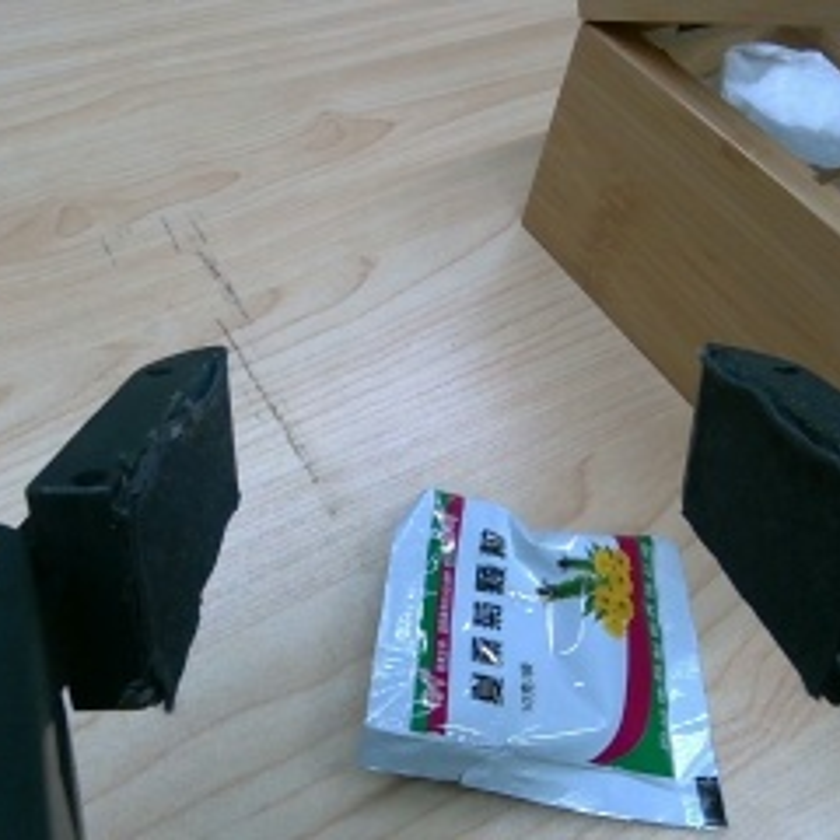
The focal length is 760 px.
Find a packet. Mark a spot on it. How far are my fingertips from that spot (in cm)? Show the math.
Where the fingertips would meet: pixel (446, 387), depth ≈ 10.8 cm
Packet: pixel (533, 698), depth ≈ 16.4 cm
Ahead = object depth − fingertip depth = 16.4 − 10.8 = 5.6 cm
Right of the fingertips ≈ 2.1 cm
Down from the fingertips ≈ 6.5 cm
Straight-line distance = √(ahead² + right² + down²) = √(5.6² + 2.1² + 6.5²) = 8.8 cm
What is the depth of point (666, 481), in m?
0.216
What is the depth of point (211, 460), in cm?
9.8
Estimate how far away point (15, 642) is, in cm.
6.0
